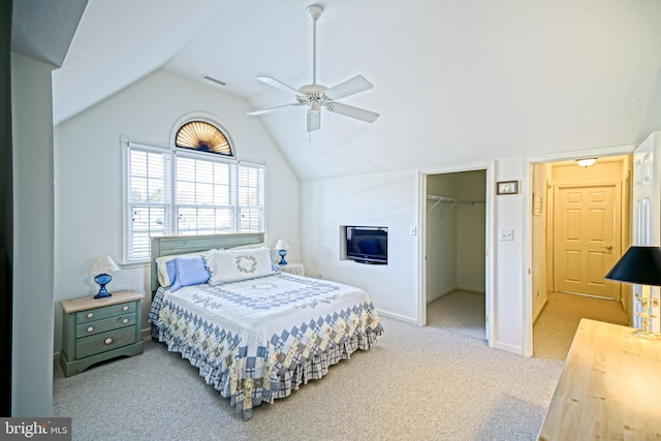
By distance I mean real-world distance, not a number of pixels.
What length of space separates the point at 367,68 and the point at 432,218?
3179 mm

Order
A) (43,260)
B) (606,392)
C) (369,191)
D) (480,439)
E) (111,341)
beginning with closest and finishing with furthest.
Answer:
1. (43,260)
2. (606,392)
3. (480,439)
4. (111,341)
5. (369,191)

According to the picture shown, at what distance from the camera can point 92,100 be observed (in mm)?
2920

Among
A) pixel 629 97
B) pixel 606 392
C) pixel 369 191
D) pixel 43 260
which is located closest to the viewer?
pixel 43 260

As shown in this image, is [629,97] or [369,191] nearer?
[629,97]

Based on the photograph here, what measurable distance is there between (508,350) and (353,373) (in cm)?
187

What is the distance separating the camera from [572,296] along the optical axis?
5512 mm

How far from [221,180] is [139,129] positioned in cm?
119

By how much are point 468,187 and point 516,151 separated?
293 cm

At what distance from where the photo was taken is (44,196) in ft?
3.51

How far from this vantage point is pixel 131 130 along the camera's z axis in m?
3.57

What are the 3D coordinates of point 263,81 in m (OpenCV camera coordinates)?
(-0.48, -1.01, 2.17)

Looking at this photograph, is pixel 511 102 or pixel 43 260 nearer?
pixel 43 260

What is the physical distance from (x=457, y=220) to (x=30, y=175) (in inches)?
254

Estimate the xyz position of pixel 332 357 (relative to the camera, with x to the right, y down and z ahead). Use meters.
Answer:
(0.01, 1.33, 2.89)

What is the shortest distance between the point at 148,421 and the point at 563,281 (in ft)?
22.5

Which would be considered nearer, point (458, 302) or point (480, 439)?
point (480, 439)

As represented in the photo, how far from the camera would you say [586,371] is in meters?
1.49

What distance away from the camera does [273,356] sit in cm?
234

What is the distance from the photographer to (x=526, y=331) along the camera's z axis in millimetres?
3287

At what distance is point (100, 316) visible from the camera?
2928 millimetres

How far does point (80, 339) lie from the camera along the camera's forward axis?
280cm

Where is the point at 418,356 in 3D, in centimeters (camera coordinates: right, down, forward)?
(94, 146, 320)
